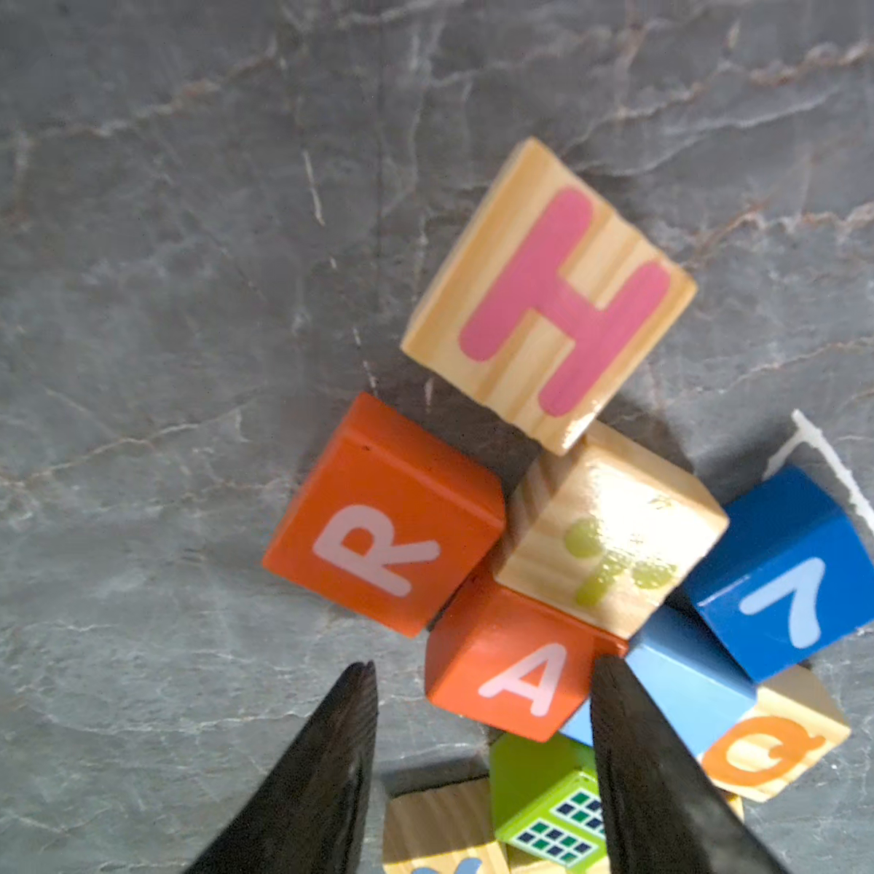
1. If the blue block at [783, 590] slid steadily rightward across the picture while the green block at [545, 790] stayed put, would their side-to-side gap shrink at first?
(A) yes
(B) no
B
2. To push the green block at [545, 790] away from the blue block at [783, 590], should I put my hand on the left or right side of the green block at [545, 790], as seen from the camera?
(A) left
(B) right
B
